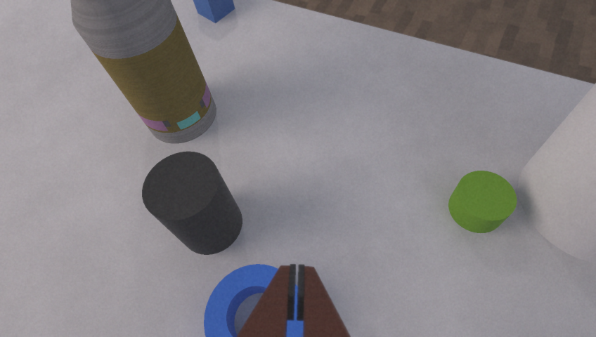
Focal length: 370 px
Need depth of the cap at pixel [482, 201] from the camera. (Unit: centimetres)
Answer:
Looks like 22.6 centimetres.
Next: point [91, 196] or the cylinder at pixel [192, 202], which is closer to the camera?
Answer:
The cylinder at pixel [192, 202], it seems.
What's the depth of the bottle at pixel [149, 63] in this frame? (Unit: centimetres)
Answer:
About 22.8 centimetres.
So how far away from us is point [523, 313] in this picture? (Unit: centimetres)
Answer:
Its depth is about 21.2 centimetres.
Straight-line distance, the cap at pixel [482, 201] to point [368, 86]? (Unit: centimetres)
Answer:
They're about 13.5 centimetres apart.
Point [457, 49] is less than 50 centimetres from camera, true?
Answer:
yes
